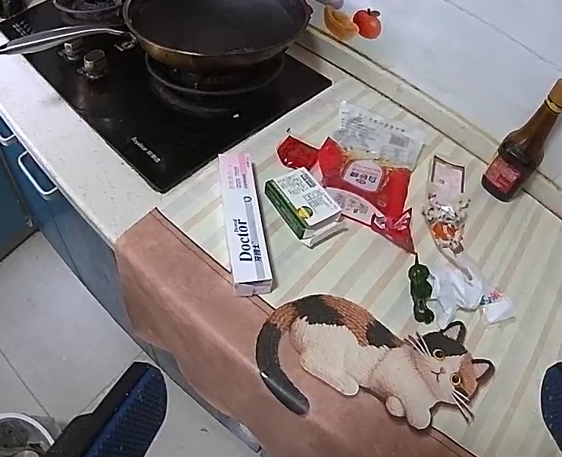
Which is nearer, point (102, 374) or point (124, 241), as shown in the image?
point (124, 241)

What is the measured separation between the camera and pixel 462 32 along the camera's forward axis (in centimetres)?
63.2

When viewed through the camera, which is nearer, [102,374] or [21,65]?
[21,65]

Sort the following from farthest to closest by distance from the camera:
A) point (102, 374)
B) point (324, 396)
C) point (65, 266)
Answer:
point (65, 266) > point (102, 374) > point (324, 396)

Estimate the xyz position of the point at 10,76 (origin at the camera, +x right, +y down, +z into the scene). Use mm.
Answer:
(-545, -292, 729)

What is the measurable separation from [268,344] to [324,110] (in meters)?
0.429

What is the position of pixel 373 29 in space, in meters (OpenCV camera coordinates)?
(0.160, -0.366, 0.749)

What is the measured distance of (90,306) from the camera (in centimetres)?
126.2

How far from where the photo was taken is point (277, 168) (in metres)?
0.665

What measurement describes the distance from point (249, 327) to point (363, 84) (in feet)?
1.735

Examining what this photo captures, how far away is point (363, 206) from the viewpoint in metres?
0.636

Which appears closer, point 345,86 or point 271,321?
point 271,321

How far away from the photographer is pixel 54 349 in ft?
3.853

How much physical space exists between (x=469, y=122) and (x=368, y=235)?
311 mm

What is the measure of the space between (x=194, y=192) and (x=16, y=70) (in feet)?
1.656

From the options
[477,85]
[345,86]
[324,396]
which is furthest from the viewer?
[345,86]

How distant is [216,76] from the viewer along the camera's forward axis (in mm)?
666

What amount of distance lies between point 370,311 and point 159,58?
462 mm

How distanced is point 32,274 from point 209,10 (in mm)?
1022

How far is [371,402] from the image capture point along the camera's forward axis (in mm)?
482

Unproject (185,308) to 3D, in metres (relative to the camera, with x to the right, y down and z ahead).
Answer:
(-0.117, 0.096, 0.530)

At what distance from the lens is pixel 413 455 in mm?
448

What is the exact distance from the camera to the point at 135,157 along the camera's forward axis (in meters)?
0.644
